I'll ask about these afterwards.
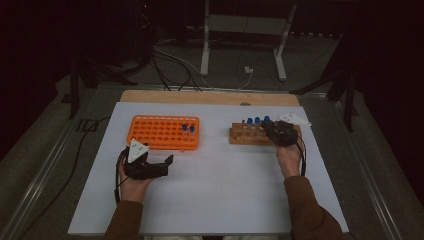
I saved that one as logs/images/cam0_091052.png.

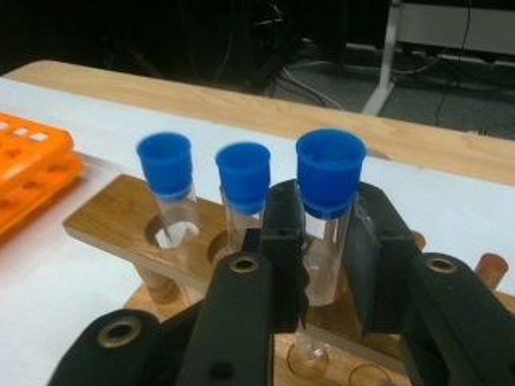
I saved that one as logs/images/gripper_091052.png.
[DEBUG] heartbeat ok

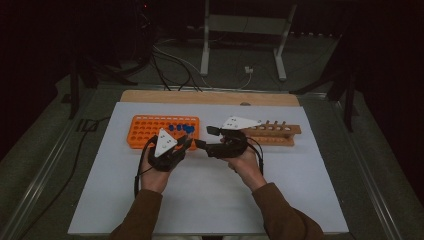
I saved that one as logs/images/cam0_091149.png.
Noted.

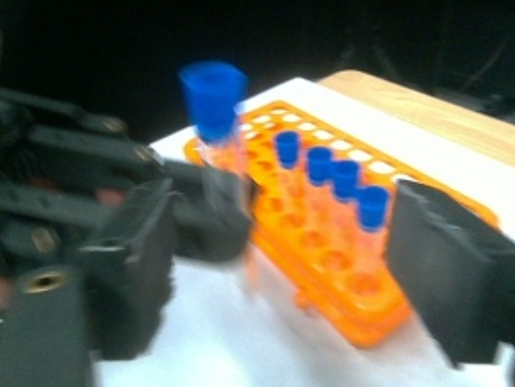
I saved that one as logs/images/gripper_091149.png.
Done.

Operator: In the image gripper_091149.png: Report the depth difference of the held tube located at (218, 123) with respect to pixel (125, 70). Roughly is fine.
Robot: -97 cm
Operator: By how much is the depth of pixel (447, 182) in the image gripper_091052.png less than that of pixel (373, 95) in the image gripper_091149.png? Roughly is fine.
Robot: 26 cm
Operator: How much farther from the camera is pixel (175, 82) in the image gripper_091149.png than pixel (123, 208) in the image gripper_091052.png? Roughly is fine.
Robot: 105 cm
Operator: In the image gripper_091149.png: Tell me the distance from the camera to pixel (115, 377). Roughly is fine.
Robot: 25 cm
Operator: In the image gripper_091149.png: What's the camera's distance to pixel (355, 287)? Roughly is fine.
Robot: 22 cm
